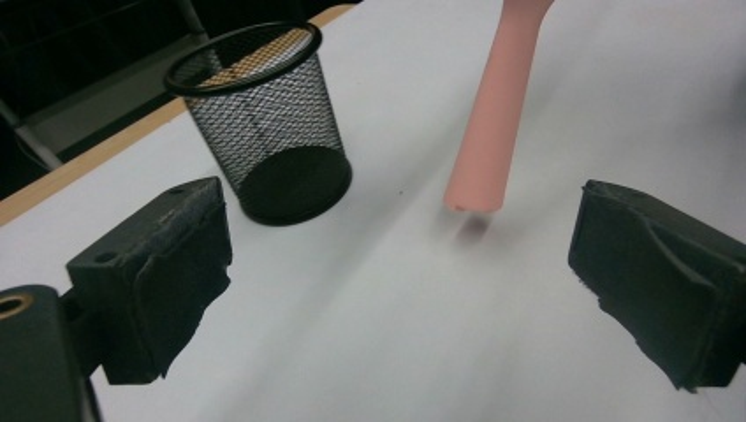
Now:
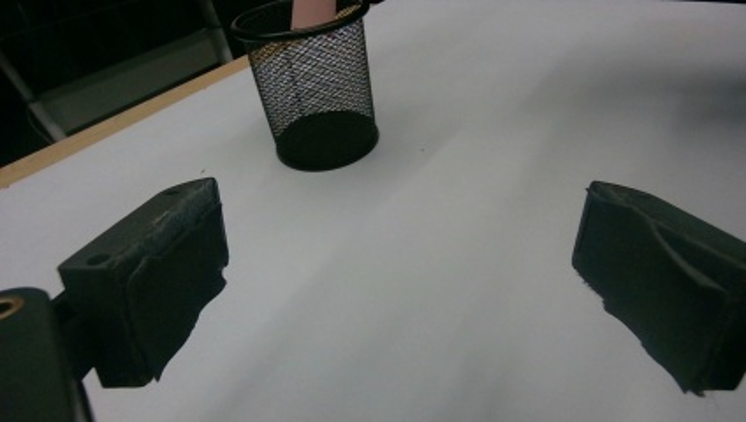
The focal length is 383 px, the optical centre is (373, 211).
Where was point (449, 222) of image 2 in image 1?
[436, 284]
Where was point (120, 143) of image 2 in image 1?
[80, 193]
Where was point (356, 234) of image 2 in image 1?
[330, 306]
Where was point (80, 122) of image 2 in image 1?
[70, 142]
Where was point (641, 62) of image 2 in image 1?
[648, 55]
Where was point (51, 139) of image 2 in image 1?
[47, 166]
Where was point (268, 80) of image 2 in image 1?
[217, 129]
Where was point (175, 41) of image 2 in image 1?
[159, 50]
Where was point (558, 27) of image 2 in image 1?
[552, 17]
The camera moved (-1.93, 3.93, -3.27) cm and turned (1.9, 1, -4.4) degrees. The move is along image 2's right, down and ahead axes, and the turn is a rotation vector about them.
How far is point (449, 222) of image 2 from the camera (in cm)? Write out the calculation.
Same point in image 1: (436, 284)
Lens distortion: small
Without the rotation = (436, 284) rotated by (-1.9, -1, 4.4) degrees = (423, 301)
Shift in y = 301 - 222 = 79 px
Pixels from centre = 301 - 211 = 90 px
Depth = (focal length · move down - pixels from centre · move ahead) / shift = (383 · 3.93 - 90 · (-3.27)) / 79 = (1505.19 - (-294.3)) / 79 = 1799.49 / 79 = 22.8 cm
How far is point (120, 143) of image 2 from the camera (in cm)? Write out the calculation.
Same point in image 1: (80, 193)
Lens distortion: small
Without the rotation = (80, 193) rotated by (-1.9, -1, 4.4) degrees = (72, 183)
Shift in x = 72 - 120 = -48 px
Pixels from centre = 72 - 373 = -301 px
Depth = (focal length · move right - pixels from centre · move ahead) / shift = (383 · (-1.93) - (-301) · (-3.27)) / (-48) = (-739.19 - 984.27) / (-48) = -1723.46 / (-48) = 35.9 cm
